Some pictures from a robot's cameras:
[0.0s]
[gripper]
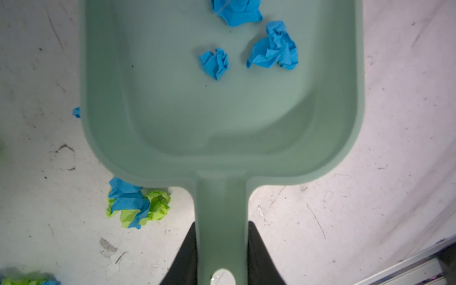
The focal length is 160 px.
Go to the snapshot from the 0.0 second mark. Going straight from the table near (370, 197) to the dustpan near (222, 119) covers 14.5 centimetres.
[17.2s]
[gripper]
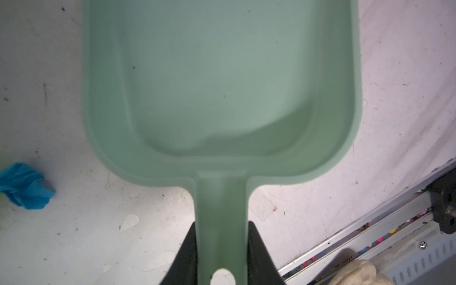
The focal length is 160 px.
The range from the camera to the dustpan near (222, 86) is 10.4 centimetres.
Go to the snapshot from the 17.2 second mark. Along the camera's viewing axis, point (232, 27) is 10.0 centimetres out.
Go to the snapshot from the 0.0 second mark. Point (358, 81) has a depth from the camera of 7.7 centimetres.
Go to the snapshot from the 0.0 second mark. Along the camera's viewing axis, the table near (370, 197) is 13.9 centimetres out.
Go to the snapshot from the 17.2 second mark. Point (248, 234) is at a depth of 8.0 centimetres.
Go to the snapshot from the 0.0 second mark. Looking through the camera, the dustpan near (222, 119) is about 10.6 centimetres away.
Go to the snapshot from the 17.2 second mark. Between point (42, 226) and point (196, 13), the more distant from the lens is point (42, 226).
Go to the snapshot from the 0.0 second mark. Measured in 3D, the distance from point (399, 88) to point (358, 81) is 7.1 centimetres.
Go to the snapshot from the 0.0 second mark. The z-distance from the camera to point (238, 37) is 10.0 centimetres.
